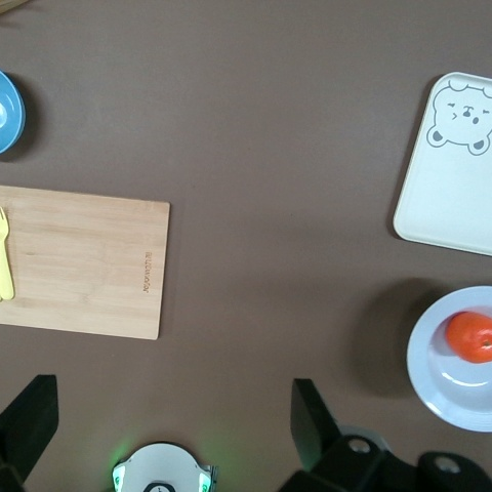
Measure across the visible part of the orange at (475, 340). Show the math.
Real span ≈ 8.4 cm
Endpoints: (468, 361), (484, 314)
Span in pixels = √((484 − 468)² + (361 − 314)²) = 50 px
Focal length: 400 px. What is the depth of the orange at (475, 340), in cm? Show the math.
Distance from the camera = focal length × real span / span in pixels = 400 × 8.4 / 50 = 67.2 cm
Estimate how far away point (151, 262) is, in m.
0.66
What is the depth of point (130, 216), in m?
0.65
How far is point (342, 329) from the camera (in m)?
0.70
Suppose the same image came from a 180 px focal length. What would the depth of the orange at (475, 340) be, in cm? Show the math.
Distance from the camera = focal length × real span / span in pixels = 180 × 8.4 / 50 = 30.2 cm
